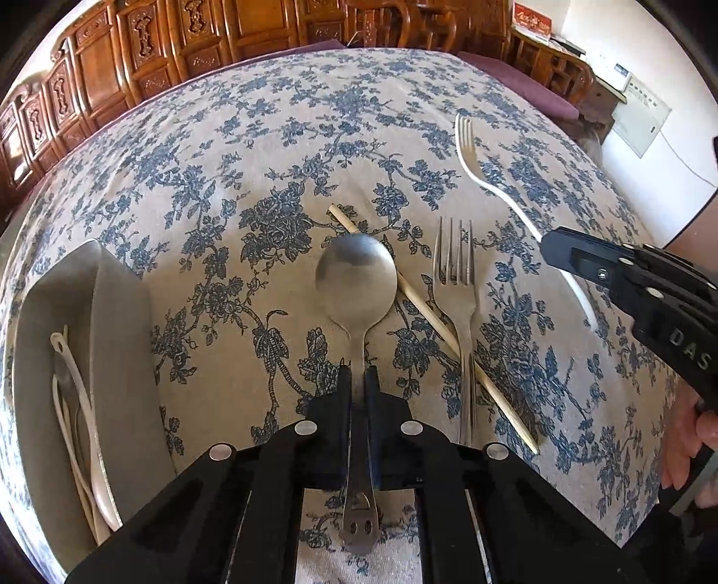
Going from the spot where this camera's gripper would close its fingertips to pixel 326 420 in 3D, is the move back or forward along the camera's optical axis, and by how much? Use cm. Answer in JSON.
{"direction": "back", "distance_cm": 5.0}

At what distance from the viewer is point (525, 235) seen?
6.89 inches

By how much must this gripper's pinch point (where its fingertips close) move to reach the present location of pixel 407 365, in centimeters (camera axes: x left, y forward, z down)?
(-2.5, 0.6, -0.5)

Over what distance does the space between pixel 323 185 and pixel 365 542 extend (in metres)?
0.221

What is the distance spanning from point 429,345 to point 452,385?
2.5cm

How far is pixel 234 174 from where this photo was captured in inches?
7.61

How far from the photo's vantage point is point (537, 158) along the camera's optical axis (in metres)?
0.224

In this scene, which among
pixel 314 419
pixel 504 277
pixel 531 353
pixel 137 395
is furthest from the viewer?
pixel 504 277

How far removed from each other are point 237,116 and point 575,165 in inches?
16.38

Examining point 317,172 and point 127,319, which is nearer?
point 127,319

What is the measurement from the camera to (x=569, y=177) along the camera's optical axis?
21.9cm

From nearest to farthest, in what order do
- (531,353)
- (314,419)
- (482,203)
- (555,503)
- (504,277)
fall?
(555,503) < (314,419) < (531,353) < (504,277) < (482,203)

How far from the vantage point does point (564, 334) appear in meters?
0.144

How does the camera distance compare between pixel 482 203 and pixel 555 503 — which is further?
pixel 482 203

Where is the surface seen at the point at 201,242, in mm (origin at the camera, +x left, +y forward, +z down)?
(108, 165, -44)

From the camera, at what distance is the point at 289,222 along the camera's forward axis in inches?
6.76

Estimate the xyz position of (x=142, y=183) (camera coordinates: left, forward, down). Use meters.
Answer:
(0.221, 0.196, -0.124)

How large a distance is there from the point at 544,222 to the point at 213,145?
313 mm

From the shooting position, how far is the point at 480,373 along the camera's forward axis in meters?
0.132

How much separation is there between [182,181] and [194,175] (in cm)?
1.3

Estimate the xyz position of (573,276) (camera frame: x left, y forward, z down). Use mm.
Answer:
(-163, 162, -22)

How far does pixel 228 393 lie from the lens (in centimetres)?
12.7

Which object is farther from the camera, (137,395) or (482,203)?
(482,203)

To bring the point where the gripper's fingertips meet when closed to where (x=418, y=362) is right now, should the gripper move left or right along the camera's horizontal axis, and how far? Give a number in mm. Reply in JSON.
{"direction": "right", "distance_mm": 31}

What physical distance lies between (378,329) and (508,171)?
0.199 meters

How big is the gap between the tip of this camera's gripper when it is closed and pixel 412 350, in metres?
0.032

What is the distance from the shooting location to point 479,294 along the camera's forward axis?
0.154 metres
